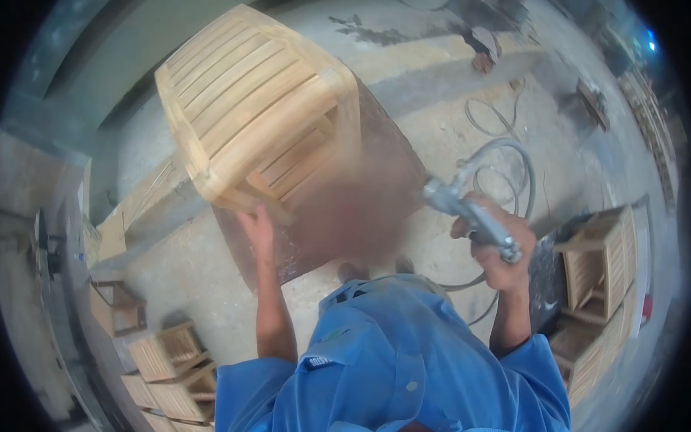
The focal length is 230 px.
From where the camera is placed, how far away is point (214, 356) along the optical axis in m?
1.294

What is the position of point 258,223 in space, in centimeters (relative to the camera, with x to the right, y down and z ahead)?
(-17.4, 1.6, 44.0)

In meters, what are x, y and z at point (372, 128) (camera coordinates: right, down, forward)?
(0.094, -0.307, 0.773)

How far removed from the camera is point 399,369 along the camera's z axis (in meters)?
0.199

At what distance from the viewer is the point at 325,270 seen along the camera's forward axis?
1.343 meters

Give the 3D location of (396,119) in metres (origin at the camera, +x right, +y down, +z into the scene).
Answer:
(0.329, -0.622, 1.378)

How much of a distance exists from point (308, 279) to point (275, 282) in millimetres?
943

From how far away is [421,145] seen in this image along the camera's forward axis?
1426 millimetres

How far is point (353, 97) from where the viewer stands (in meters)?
0.356

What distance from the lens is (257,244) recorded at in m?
0.436

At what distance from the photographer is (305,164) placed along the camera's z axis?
0.654 metres

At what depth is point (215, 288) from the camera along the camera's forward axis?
4.642 ft

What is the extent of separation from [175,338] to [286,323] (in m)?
1.641

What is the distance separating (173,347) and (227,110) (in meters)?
1.996

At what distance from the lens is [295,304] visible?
1347 mm

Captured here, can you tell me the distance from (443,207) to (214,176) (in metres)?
0.308

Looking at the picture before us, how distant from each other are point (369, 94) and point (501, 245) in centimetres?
78.6

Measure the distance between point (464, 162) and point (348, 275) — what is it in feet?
3.859
